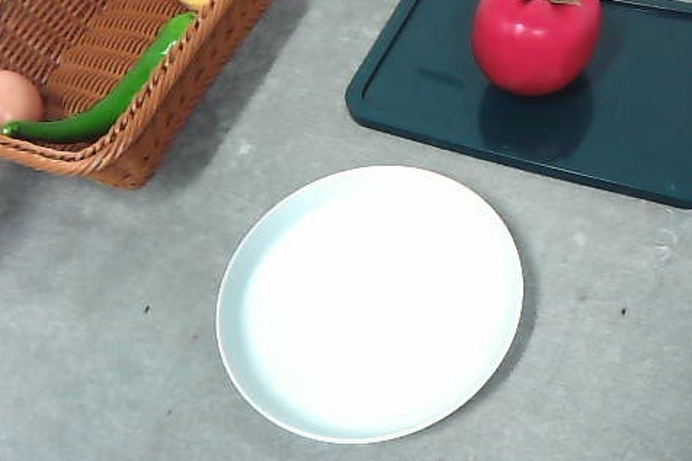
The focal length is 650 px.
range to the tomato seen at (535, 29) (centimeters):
39.2
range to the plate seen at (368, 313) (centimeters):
40.0
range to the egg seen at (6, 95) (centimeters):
47.0
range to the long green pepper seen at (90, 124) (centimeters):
46.2
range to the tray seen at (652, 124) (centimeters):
42.6
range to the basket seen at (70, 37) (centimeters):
55.1
